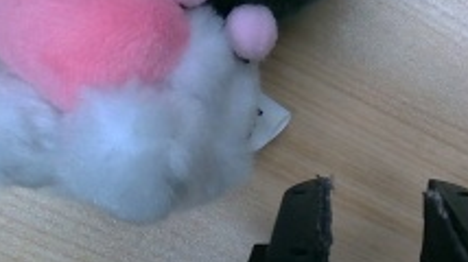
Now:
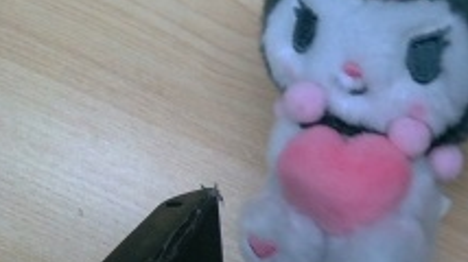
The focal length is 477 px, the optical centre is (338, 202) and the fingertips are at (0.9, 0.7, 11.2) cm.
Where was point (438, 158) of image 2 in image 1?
[237, 20]
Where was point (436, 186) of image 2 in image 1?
[235, 63]
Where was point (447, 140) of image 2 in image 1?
out of view
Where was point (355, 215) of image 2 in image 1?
[82, 72]
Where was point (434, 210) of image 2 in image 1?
[237, 99]
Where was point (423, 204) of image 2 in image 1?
[208, 79]
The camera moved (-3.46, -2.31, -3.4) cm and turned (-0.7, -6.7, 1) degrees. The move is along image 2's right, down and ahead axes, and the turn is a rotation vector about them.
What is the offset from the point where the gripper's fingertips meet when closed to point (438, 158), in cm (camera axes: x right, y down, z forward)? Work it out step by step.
In image 1: (237, 20)
Lens distortion: small
Corrected for the turn = (237, 20) rotated by (0.7, 6.7, -1) degrees = (291, 18)
Parallax in x = 291 - 438 = -147 px
Pixels from centre = 291 - 338 = -47 px
Depth = (focal length * move right - pixels from centre * move ahead) / parallax = (477 * (-3.46) - (-47) * (-3.4)) / (-147) = (-1650.42 - 159.8) / (-147) = -1810.22 / (-147) = 12.3 cm
Right of the camera = (x - centre x) * depth / focal length = (438 - 338) * 12.3 / 477 = 2.6 cm
Down from the camera = (y - centre y) * depth / focal length = (158 - 202) * 12.3 / 477 = -1.1 cm
From the fingertips = (right, down, depth) - fingertips = (2.6, -1.1, 12.3) - (0.9, 0.7, 11.2) = (1.7, -1.8, 1.1) cm
Between the fingers? no
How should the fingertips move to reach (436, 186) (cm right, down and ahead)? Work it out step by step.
In image 1: (235, 63)
Lens distortion: small
Corrected for the turn = (235, 63) rotated by (0.7, 6.7, -1) degrees = (290, 61)
Parallax in x = 290 - 436 = -146 px
Pixels from centre = 290 - 338 = -48 px
Depth = (focal length * move right - pixels from centre * move ahead) / parallax = (477 * (-3.46) - (-48) * (-3.4)) / (-146) = (-1650.42 - 163.2) / (-146) = -1813.62 / (-146) = 12.4 cm
Right of the camera = (x - centre x) * depth / focal length = (436 - 338) * 12.4 / 477 = 2.5 cm
Down from the camera = (y - centre y) * depth / focal length = (186 - 202) * 12.4 / 477 = -0.4 cm
From the fingertips = (right, down, depth) - fingertips = (2.5, -0.4, 12.4) - (0.9, 0.7, 11.2) = (1.6, -1.1, 1.2) cm
Between the fingers? maybe
